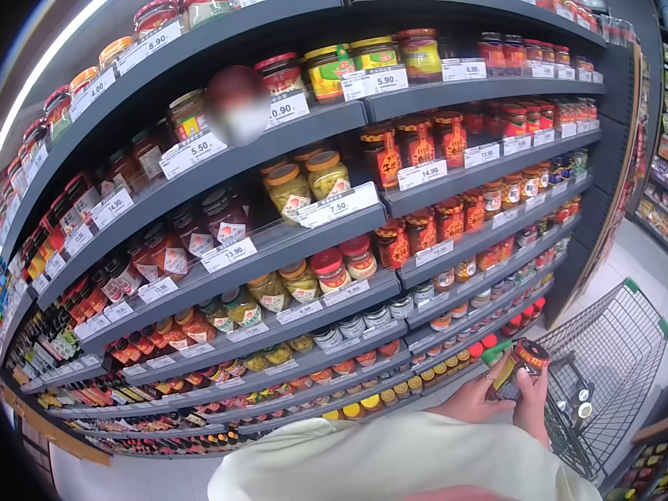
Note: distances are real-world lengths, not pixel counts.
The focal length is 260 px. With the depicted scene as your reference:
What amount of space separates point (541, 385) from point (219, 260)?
55.8 centimetres

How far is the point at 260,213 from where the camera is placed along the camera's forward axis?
0.489 meters

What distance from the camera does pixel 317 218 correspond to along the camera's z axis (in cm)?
41.4

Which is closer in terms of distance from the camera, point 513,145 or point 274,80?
point 274,80

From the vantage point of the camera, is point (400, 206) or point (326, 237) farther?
point (326, 237)

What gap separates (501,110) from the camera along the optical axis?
0.431m

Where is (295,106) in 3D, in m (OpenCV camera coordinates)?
(-0.055, -0.186, 0.297)

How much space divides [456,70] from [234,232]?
1.481ft

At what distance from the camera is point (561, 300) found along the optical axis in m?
0.975

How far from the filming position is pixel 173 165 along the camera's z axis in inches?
11.53

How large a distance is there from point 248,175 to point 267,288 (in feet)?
0.752

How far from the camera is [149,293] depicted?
1.313ft

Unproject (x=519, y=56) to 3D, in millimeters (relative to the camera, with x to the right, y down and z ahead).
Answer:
(372, -410, 314)

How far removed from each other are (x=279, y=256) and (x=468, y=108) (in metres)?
0.549

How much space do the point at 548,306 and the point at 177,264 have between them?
1647mm

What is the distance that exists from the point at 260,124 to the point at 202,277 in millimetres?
278

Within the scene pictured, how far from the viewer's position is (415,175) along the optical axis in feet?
1.358

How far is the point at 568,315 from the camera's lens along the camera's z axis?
115.3 centimetres

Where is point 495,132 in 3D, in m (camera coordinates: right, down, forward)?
(0.382, -0.286, 0.482)

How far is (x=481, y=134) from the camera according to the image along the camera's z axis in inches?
20.58
